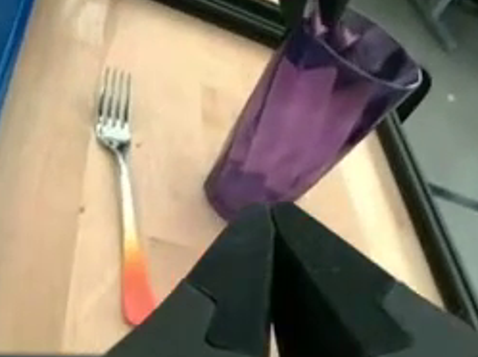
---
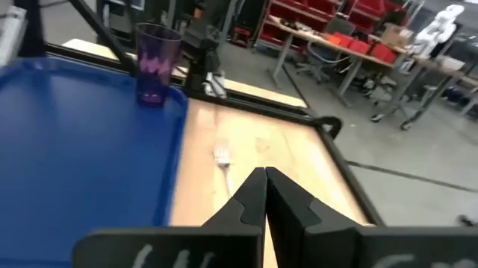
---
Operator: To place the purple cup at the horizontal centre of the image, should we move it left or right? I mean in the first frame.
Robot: left
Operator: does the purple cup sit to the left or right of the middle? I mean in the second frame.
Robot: left
